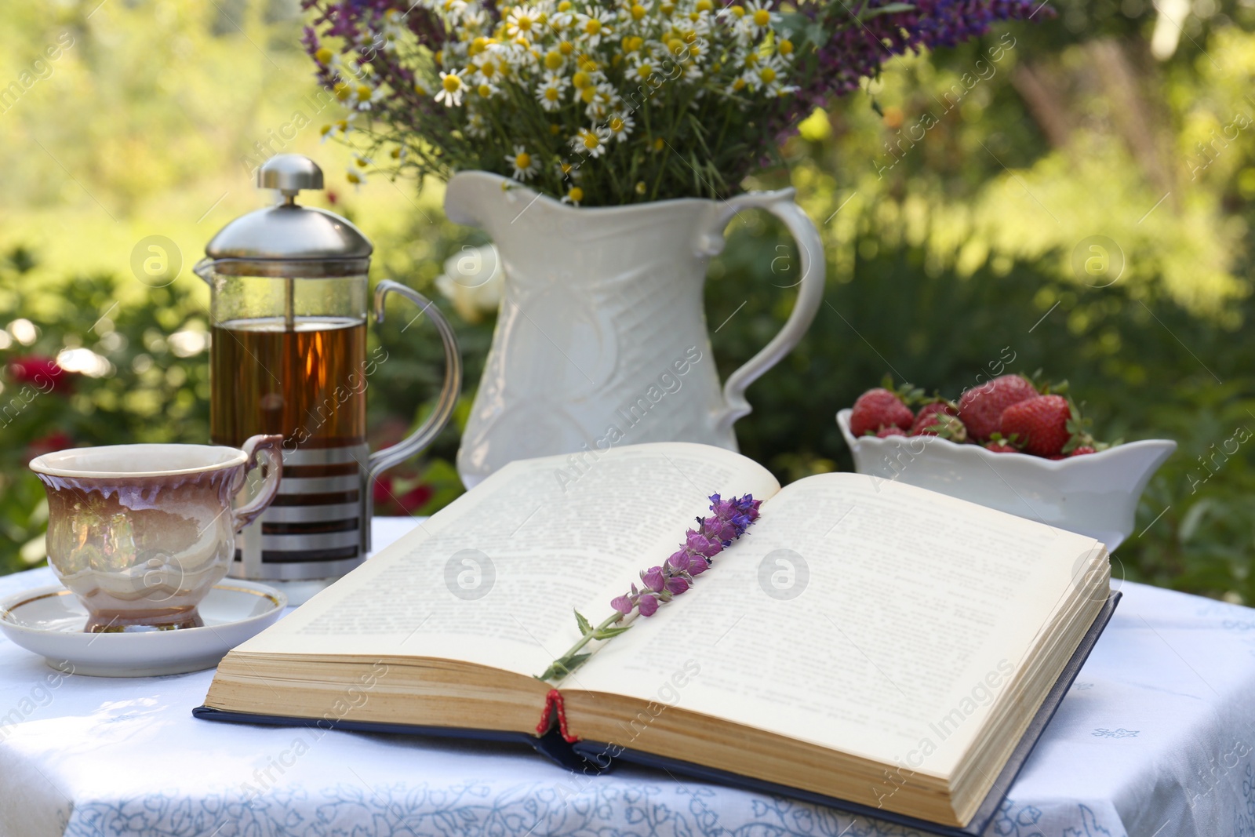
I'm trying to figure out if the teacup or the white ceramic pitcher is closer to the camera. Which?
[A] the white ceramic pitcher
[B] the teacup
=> B
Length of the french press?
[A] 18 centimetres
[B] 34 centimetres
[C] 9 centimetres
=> A
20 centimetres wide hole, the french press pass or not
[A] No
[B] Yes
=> B
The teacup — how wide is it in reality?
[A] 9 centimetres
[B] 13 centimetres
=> A
